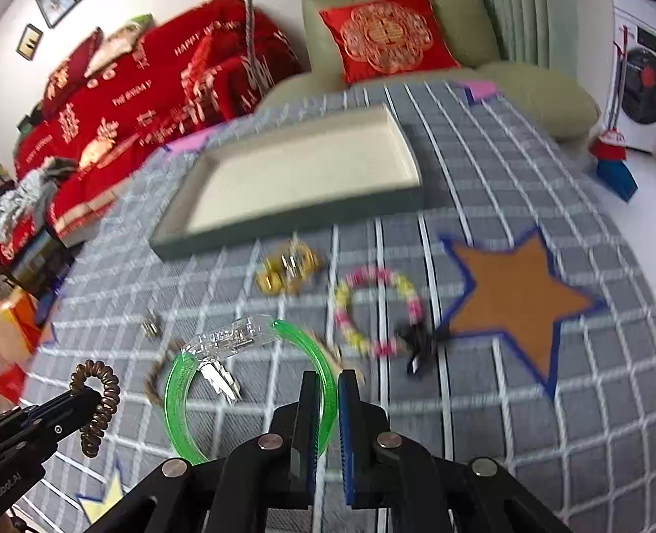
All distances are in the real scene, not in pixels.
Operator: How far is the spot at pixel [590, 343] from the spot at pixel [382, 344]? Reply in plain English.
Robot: Around 15.9 centimetres.
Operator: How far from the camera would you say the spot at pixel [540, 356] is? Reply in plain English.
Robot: Somewhere near 16.8 centimetres.
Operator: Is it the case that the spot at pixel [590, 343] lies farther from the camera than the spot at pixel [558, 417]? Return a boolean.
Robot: true
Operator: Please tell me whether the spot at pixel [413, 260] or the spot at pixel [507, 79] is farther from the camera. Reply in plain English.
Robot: the spot at pixel [507, 79]
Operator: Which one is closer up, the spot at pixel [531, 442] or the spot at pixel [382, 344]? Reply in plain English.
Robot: The spot at pixel [531, 442] is nearer.
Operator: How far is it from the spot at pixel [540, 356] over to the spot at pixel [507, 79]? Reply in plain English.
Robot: The distance is about 90.3 centimetres.
